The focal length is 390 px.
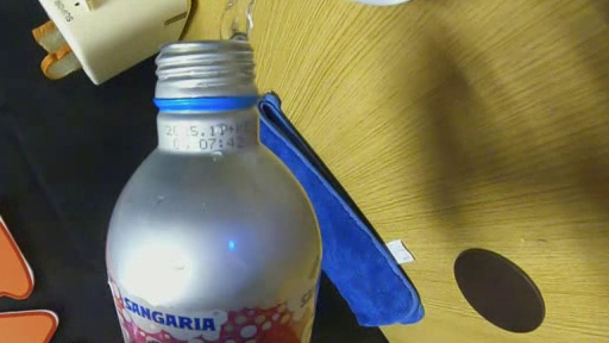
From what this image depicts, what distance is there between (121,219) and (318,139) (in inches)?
11.92

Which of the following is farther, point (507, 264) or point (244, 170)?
point (507, 264)

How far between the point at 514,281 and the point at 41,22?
66.1 cm

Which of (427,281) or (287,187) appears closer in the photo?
(287,187)

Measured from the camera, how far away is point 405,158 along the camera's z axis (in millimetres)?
285

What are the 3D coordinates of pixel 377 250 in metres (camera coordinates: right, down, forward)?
(0.078, 0.091, 0.383)

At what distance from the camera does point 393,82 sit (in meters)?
0.247

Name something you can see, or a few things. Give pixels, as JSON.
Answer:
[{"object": "water bottle", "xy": [214, 264]}]

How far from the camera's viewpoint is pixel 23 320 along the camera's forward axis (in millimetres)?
359

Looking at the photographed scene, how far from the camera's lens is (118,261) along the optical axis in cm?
8.6

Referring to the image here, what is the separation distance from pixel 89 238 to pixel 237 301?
446 millimetres

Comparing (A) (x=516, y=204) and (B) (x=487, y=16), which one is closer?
(B) (x=487, y=16)

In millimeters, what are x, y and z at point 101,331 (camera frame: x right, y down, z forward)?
(-252, 235, 397)

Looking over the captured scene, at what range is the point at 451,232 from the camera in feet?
0.932

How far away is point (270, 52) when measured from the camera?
1.158ft

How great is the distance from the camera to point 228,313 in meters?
0.083

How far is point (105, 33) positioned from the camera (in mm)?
335

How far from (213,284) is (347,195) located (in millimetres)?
320
